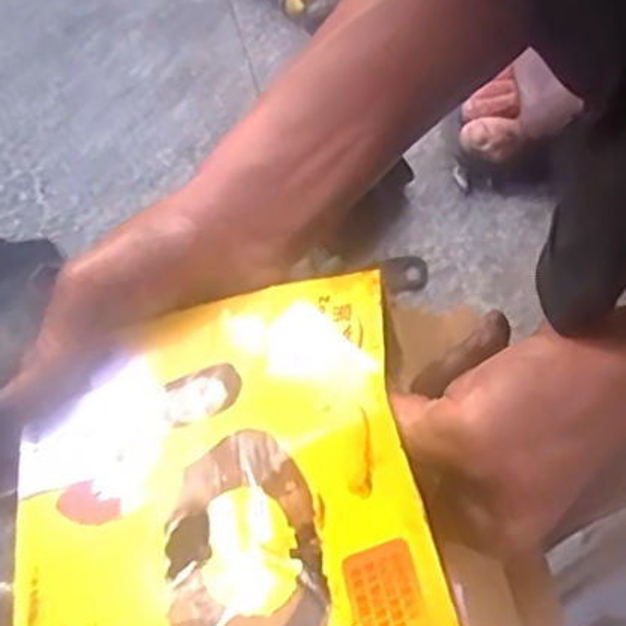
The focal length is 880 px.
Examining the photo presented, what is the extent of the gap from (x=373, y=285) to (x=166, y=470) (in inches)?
4.12

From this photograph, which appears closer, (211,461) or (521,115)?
(211,461)

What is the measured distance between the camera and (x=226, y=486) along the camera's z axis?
0.343 meters

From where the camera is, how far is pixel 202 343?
369 mm

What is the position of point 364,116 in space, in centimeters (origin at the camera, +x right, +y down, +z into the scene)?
(2.2, -8.3, 36.6)

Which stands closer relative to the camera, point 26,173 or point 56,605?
point 56,605

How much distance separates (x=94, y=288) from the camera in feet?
1.171

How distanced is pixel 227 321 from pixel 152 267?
37 millimetres

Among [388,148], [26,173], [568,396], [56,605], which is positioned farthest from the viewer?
[26,173]

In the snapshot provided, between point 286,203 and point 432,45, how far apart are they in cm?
9.0

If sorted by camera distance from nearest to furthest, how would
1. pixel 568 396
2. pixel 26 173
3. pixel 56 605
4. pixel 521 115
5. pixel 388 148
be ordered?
pixel 568 396 < pixel 56 605 < pixel 388 148 < pixel 521 115 < pixel 26 173

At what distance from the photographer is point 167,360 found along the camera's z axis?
36.8 cm

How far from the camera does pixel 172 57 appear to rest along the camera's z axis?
0.629m

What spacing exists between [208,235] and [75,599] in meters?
0.139

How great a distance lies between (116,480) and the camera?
355 mm

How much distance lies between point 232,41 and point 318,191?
0.301 m

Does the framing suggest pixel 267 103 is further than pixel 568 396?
Yes

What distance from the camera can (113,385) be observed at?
1.210ft

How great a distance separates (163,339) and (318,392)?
0.237ft

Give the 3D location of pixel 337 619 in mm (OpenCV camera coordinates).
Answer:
(10, 99, 307)

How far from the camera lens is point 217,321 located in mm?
371

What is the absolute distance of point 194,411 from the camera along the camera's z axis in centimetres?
36.0

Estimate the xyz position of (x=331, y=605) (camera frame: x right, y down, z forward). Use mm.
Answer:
(8, 96, 309)
